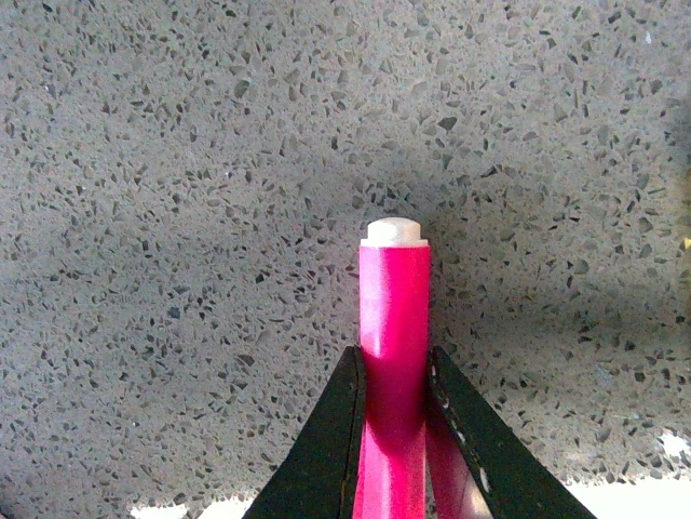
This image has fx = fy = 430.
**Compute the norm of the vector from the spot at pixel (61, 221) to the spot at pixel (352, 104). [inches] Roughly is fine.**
Around 3 in.

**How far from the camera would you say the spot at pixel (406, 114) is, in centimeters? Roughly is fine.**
Around 10 cm.

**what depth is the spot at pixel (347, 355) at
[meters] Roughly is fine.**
Around 0.09 m.

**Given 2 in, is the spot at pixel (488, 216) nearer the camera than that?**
Nope.

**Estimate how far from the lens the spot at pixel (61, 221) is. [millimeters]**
Around 121 mm.

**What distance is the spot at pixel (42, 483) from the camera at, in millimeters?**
Around 131 mm.

